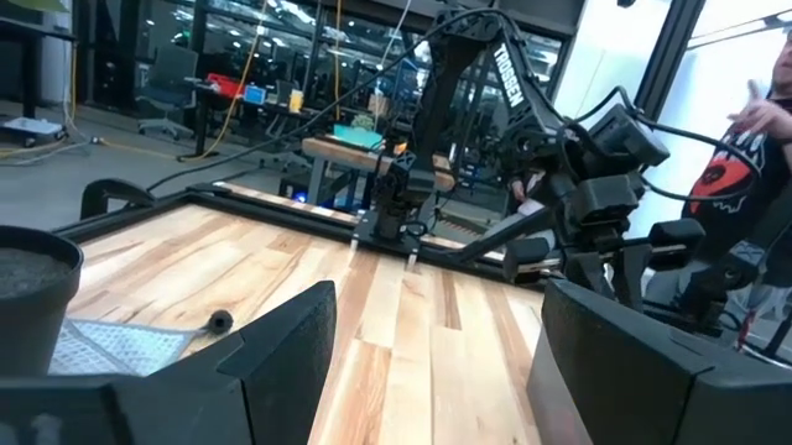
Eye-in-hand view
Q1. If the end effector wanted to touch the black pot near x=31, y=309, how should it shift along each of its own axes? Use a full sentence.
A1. In the end effector's frame, the offset from the fingertips to the black pot near x=31, y=309 is 0.233 m left, 0.074 m down and 0.110 m forward.

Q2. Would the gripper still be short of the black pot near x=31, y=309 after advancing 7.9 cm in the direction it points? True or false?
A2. True

